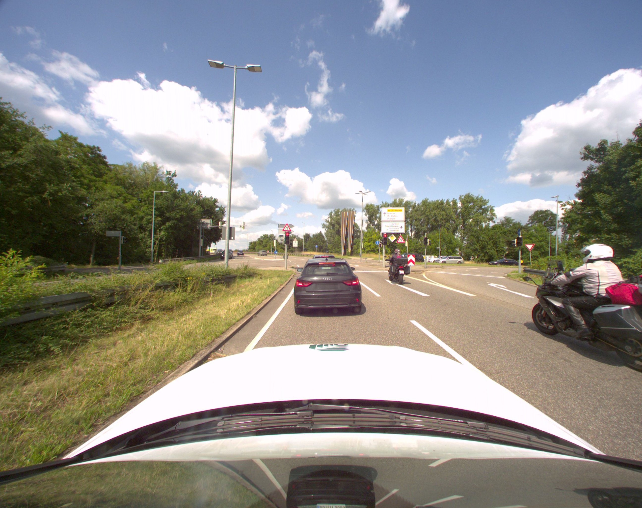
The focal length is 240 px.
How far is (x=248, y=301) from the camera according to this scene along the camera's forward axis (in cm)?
716

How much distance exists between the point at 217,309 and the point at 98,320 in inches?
88.4

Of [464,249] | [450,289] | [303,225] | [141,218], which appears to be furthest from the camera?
[464,249]

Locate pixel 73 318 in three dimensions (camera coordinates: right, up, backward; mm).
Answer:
(-3732, -959, -3563)

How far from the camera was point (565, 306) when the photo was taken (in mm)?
3920

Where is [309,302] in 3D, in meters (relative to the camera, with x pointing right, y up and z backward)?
(-0.39, -1.19, -5.76)

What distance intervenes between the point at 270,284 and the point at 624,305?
32.3ft

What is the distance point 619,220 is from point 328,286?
2451cm

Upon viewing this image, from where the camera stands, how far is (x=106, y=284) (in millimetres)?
4385

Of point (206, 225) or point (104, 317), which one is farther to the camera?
point (206, 225)

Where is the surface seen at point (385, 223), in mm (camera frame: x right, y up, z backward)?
(5839, 2784, -23537)

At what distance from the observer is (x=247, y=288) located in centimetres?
929

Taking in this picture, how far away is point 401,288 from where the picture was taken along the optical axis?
10109 mm

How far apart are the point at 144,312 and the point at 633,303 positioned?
759cm

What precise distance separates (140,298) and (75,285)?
109 cm

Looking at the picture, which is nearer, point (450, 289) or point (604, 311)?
point (604, 311)

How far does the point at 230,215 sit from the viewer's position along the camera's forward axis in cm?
1110

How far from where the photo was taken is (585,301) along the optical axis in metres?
3.61

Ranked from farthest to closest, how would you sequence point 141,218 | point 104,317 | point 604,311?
point 141,218 → point 104,317 → point 604,311

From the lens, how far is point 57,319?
3509 millimetres

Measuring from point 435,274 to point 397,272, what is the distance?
6.38 m

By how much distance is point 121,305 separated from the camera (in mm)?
4544

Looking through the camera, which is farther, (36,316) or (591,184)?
(591,184)
